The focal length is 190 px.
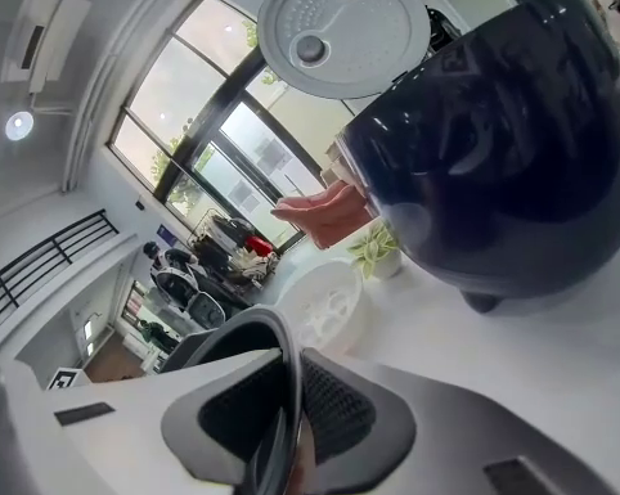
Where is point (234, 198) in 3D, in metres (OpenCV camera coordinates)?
(-1.297, -0.861, 3.176)

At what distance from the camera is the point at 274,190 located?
307.6 cm

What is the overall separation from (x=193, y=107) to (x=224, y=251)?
249.9cm

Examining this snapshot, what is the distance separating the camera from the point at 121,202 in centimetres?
288.7

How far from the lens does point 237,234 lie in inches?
114.74

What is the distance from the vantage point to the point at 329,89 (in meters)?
0.248

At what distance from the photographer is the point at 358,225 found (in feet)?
5.325

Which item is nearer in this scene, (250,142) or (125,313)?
(250,142)

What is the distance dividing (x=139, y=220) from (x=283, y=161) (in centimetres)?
309.5

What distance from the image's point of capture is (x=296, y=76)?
0.248m

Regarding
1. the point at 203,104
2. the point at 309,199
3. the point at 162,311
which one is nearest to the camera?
the point at 309,199

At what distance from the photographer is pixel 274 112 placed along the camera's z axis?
2529mm

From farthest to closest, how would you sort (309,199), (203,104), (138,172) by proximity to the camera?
(138,172)
(203,104)
(309,199)

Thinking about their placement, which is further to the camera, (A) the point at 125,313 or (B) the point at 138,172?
(A) the point at 125,313

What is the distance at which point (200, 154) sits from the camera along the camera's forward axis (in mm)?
2819

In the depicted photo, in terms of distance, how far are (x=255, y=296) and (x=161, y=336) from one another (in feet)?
10.534

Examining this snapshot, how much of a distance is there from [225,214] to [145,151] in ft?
6.920

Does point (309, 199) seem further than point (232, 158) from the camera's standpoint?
No

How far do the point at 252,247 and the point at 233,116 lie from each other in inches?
83.52

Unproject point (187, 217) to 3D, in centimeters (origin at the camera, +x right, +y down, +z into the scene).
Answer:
(-237.5, -59.6, 333.6)

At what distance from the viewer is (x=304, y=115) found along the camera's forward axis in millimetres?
2528

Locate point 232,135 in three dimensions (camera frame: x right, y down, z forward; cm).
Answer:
(-120.8, -179.6, 271.1)

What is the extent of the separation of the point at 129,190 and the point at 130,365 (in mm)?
5453
